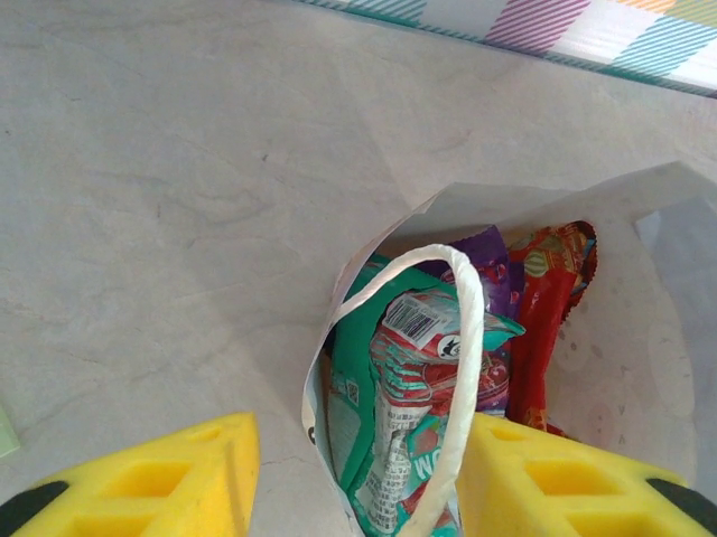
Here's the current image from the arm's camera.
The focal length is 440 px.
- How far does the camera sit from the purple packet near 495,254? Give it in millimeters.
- About 237 mm.
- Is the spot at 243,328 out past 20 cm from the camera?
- yes
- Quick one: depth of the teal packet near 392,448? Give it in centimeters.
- The camera is 17.7 cm from the teal packet near 392,448.
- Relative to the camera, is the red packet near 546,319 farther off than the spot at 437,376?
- yes
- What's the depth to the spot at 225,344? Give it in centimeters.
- That's 39.2 cm.
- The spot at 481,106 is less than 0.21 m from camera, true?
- no
